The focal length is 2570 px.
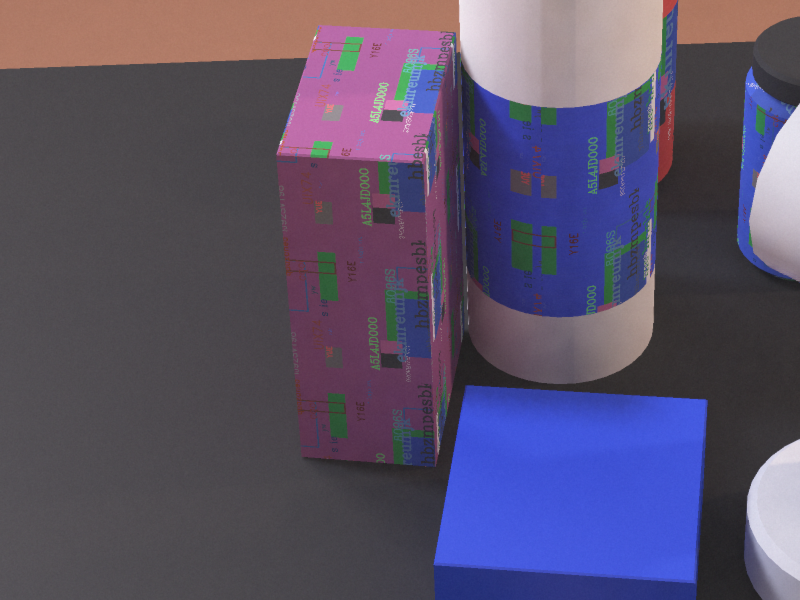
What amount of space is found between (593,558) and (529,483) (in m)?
0.051

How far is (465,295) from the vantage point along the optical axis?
1243 mm

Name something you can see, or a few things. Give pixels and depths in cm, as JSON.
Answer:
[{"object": "box", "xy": [374, 242], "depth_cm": 107.2}]

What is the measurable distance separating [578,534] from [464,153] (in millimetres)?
204

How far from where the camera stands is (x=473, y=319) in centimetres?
120.3

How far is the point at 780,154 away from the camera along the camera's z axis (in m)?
0.962

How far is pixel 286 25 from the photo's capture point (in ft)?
9.152

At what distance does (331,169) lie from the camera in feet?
3.450

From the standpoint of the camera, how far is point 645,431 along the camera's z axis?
1.081m

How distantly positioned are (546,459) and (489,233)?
12.9 cm

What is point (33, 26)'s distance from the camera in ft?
9.211

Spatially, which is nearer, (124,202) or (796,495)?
(796,495)

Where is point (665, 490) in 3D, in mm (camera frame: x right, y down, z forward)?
(109, 78, 1052)

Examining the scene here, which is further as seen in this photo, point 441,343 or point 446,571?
point 441,343

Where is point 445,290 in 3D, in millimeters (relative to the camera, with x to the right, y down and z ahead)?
(20, -4, 1140)

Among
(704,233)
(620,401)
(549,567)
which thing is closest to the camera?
(549,567)

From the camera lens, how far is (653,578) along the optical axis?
3.325 feet

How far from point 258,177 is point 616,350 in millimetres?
238
